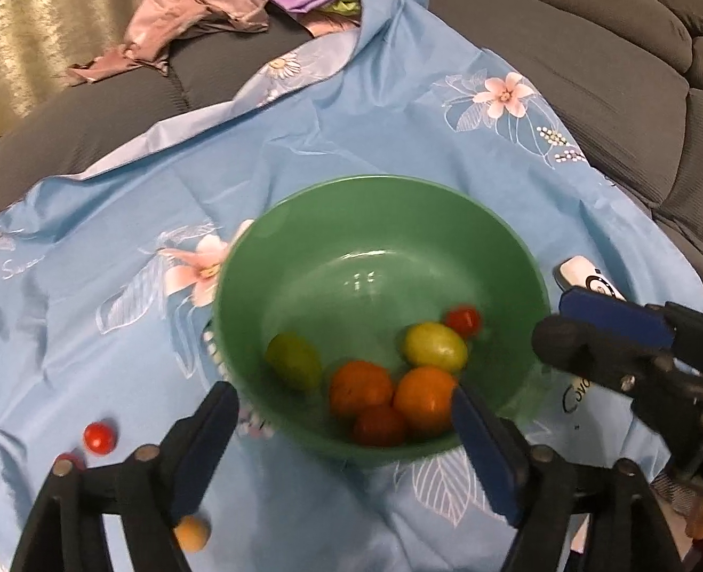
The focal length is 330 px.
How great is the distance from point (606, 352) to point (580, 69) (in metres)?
0.695

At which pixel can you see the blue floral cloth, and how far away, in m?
[81,251], 0.333 m

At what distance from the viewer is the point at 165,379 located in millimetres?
231

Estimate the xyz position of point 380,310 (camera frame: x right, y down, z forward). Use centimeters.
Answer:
(2.3, 2.0, 26.2)

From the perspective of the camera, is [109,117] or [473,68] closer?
[109,117]

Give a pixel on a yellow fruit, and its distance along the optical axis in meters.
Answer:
(436,347), 0.209 meters

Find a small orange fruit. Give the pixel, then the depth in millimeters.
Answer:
(192,534), 144 millimeters

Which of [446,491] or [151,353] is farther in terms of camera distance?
[151,353]

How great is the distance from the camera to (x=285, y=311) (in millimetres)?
253

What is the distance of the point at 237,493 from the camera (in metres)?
0.178

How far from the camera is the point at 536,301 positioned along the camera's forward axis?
0.597ft

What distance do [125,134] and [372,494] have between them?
57.6 centimetres

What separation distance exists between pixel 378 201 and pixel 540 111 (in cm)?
40.8

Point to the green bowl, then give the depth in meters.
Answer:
(380, 182), 0.253 meters

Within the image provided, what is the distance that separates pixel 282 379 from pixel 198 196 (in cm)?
27.3

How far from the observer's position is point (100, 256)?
0.321 meters

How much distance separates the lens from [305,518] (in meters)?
0.158

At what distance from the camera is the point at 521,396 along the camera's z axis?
0.139 meters

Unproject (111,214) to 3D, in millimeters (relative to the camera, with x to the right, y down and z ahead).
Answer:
(-351, -108, 376)

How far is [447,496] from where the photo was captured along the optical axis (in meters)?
0.172
